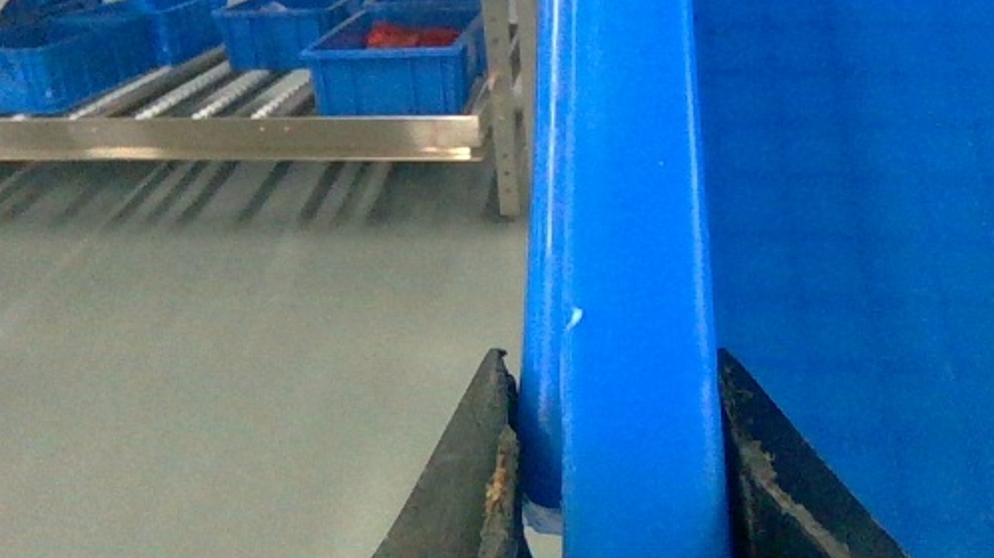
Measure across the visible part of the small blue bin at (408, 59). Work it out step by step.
Real size ≈ 39.8 cm
Edges: (303, 59), (483, 59)
Apparent size = 483 - 303 = 180 px
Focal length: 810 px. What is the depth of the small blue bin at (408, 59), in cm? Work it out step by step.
Distance from the camera = focal length × real size / apparent size = 810 × 39.8 / 180 = 179.1 cm
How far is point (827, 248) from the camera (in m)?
0.255
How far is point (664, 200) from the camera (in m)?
0.087
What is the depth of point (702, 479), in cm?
7.7
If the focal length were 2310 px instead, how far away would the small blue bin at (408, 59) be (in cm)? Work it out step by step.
Distance from the camera = focal length × real size / apparent size = 2310 × 39.8 / 180 = 510.8 cm
